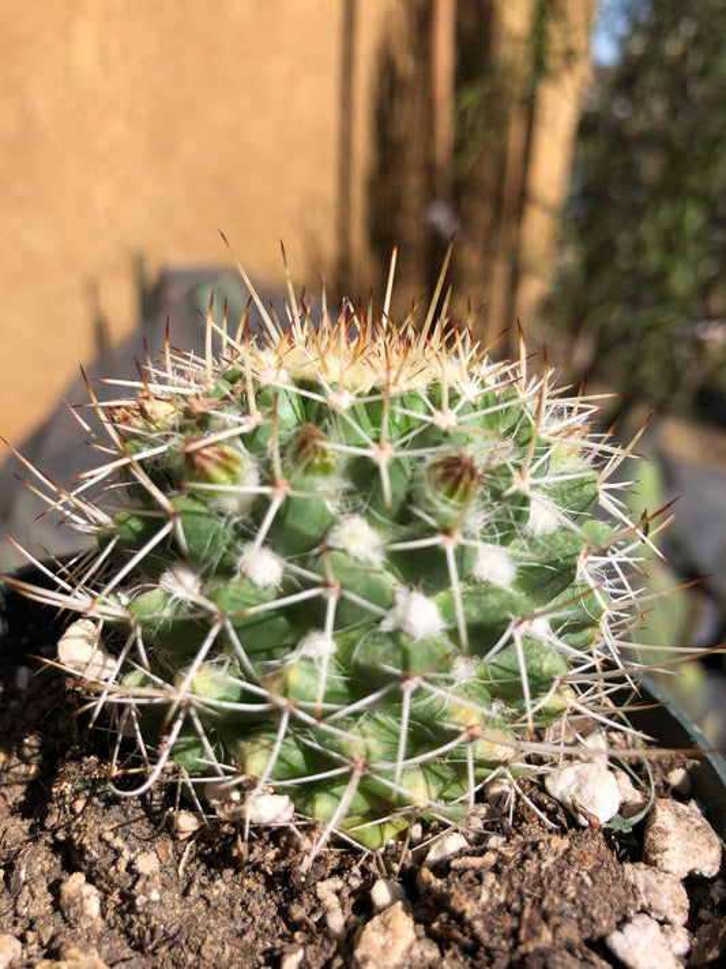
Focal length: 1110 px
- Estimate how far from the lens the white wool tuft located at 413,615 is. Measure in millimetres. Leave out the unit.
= 118
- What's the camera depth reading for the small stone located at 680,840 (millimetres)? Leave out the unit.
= 134
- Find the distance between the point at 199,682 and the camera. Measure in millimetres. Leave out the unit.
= 123
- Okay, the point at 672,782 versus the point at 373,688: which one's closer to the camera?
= point at 373,688
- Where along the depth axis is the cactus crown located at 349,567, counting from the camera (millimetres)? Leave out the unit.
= 117
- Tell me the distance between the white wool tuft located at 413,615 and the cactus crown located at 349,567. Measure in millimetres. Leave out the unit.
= 9
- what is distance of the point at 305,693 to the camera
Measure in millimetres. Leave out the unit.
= 120
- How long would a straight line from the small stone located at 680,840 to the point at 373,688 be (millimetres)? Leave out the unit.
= 44
